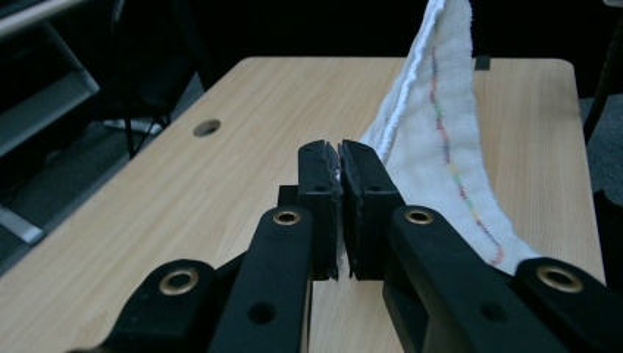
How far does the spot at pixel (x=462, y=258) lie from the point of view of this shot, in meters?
0.063
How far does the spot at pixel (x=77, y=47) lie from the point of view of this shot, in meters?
1.512
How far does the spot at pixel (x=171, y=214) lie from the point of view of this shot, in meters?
0.413
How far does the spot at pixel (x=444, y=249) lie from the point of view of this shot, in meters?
0.066
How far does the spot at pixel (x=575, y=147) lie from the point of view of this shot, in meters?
0.356
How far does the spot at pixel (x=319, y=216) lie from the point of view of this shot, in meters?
0.084
